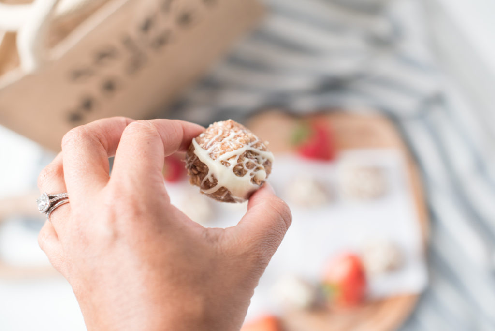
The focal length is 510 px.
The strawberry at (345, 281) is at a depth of 35.0 cm.
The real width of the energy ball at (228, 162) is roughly 3.3 cm.
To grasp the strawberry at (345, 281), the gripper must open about 3.0 cm.
